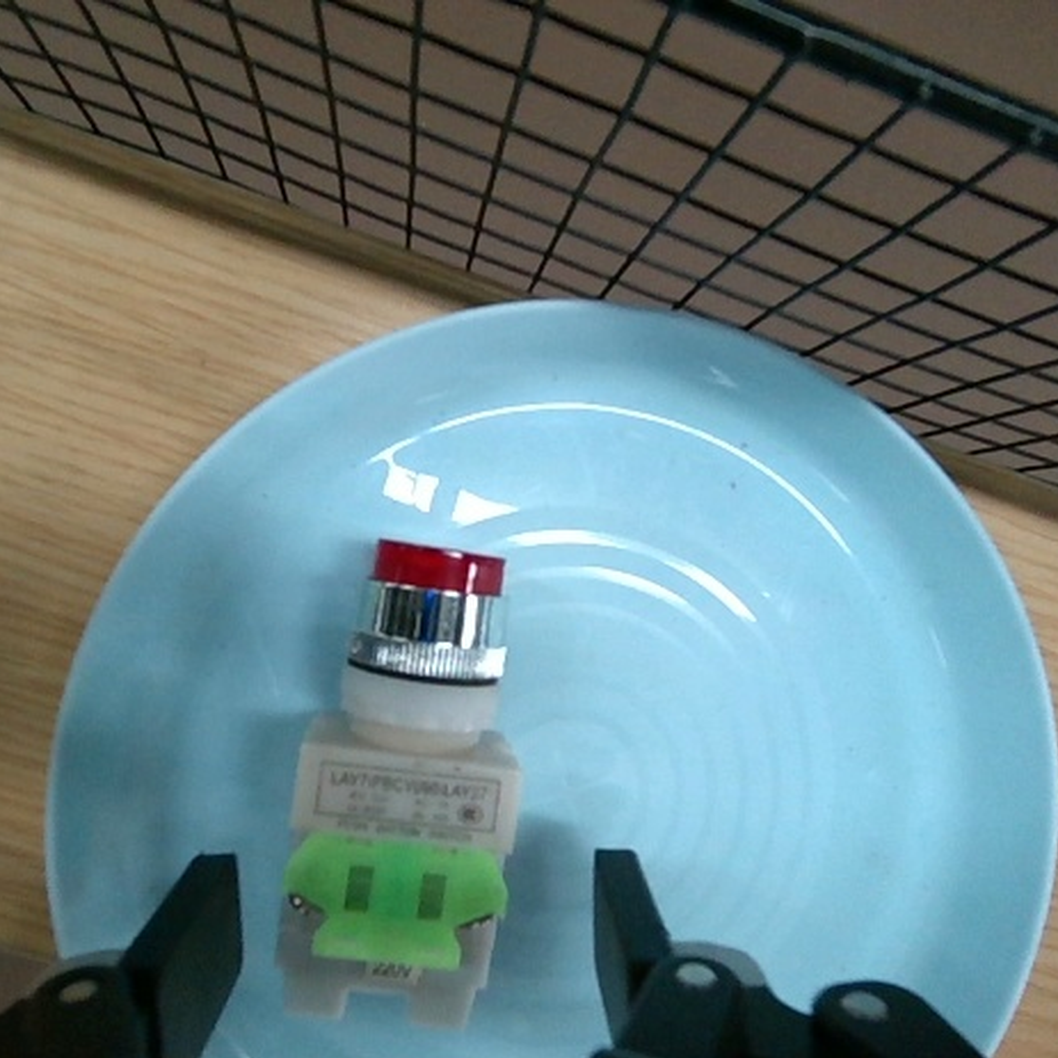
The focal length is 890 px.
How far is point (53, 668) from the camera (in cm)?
16.8
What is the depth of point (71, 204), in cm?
16.6
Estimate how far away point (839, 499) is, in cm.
17.7
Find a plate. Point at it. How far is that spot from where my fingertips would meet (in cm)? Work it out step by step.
Where the fingertips would meet: at (417, 893), depth ≈ 16.4 cm
Plate: at (773, 686), depth ≈ 18.2 cm
Forward = object depth - fingertip depth = 18.2 - 16.4 = 1.8 cm
Right of the fingertips ≈ 7.2 cm
Down from the fingertips ≈ -3.6 cm
Straight-line distance = sqrt(forward^2 + right^2 + down^2) = sqrt(1.8^2 + 7.2^2 + (-3.6)^2) = 8.2 cm
